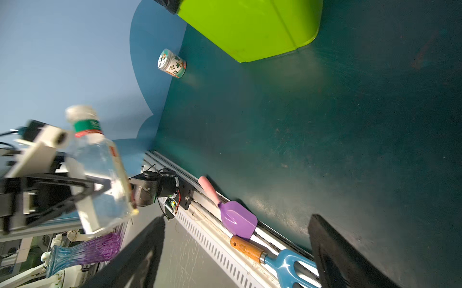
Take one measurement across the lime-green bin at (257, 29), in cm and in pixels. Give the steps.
True size ≈ 26.0 cm
Edges: (199, 31), (318, 31)
Apparent size = 318 − 199 = 119 px
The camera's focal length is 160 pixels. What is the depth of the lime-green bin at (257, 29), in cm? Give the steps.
Depth = focal length × true size ÷ apparent size = 160 × 26.0 ÷ 119 = 35.0 cm
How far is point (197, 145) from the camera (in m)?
0.545
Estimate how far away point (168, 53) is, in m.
0.639
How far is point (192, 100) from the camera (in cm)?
62.2
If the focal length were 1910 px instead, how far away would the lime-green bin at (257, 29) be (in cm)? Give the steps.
Depth = focal length × true size ÷ apparent size = 1910 × 26.0 ÷ 119 = 417.3 cm
